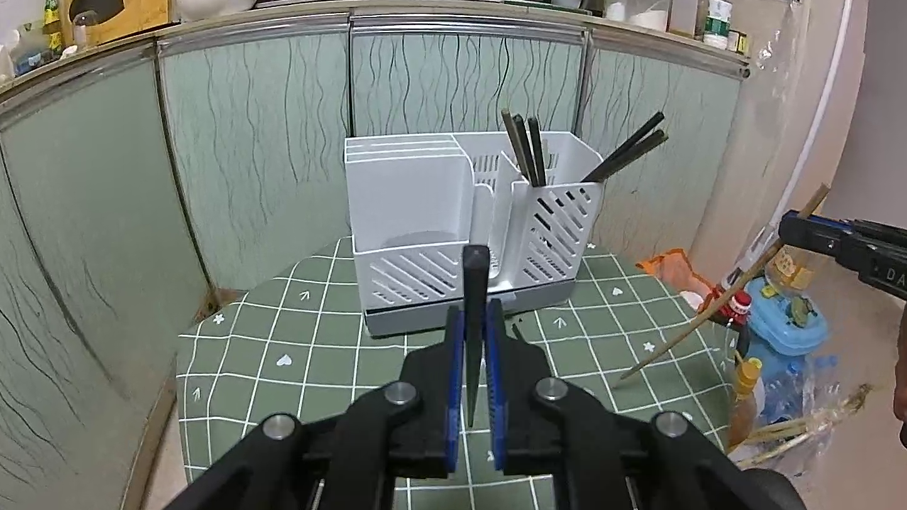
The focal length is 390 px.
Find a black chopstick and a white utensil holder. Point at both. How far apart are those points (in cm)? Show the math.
Black chopstick: at (540, 171), depth ≈ 32.3 cm
White utensil holder: at (425, 196), depth ≈ 33.6 cm
Difference across the image ≈ 10.1 cm
Depth difference = 33.6 - 32.3 = 1.3 cm
Total distance = √(difference across the image² + depth difference²) = √(10.1² + 1.3²) = 10.2 cm
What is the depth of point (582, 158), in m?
0.390
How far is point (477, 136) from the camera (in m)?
0.384
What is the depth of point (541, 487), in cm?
25.6
